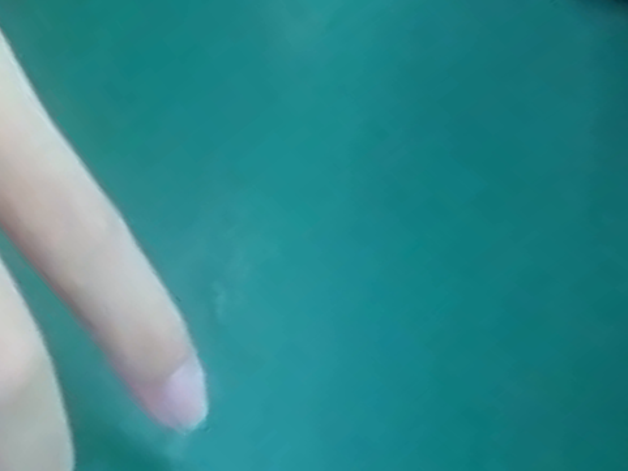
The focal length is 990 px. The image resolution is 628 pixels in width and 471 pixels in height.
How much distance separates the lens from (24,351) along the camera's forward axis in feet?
0.39

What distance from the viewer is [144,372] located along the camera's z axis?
0.475ft

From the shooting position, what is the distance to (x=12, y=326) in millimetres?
119

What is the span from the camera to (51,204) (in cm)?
13.2
